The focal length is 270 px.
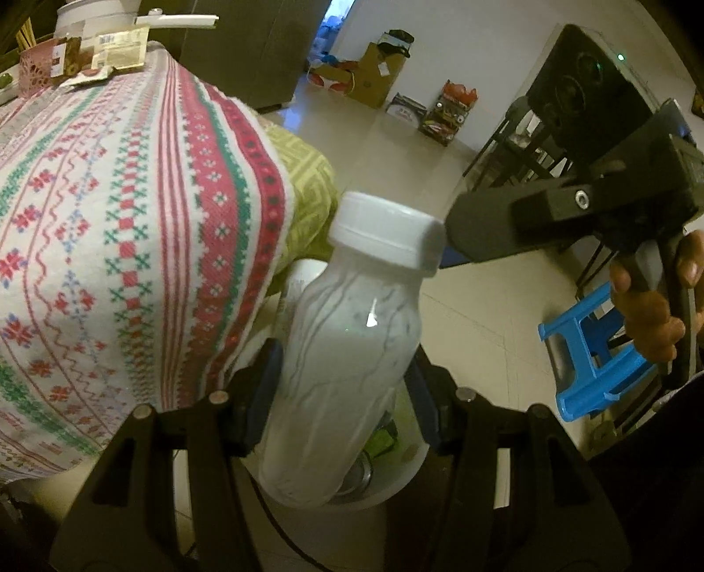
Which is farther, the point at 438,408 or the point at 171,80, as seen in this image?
the point at 171,80

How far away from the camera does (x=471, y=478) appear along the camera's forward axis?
41mm

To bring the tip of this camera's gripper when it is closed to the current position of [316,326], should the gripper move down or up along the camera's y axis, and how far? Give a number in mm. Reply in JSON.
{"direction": "up", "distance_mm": 19}

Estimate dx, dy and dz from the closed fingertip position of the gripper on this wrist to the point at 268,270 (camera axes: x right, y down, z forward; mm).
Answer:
(-38, -38, 8)

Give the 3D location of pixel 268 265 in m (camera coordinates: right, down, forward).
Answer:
(-0.037, -0.006, 0.136)

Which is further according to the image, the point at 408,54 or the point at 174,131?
the point at 408,54

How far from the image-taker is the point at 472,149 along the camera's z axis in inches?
87.91

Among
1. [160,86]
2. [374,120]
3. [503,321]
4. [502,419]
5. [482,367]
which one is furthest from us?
[374,120]

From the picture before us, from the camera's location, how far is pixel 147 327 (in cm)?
9.4

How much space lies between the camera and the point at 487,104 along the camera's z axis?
189.6 cm

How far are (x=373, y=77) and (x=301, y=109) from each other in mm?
1178

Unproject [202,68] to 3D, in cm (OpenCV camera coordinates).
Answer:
(-39.0, -58.7, 52.2)

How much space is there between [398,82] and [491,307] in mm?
2299

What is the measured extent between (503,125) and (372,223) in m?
1.765

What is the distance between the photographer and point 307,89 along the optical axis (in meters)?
1.751

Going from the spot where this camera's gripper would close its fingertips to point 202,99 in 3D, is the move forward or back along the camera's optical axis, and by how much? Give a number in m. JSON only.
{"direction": "forward", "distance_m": 0.051}

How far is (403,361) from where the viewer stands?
0.085 metres

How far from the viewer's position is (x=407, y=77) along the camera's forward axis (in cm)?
194.5

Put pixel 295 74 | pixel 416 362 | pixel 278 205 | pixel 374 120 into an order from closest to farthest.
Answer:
1. pixel 416 362
2. pixel 278 205
3. pixel 295 74
4. pixel 374 120

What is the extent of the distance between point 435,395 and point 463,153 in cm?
263.0

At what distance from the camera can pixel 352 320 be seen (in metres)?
0.081

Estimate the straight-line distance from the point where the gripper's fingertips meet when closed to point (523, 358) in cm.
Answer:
73.8

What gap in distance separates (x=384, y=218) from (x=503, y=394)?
2.071 ft

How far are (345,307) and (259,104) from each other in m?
1.189

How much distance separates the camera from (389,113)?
2155 mm

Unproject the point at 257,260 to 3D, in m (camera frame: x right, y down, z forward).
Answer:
(-0.040, -0.008, 0.126)

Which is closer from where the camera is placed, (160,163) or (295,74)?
(160,163)
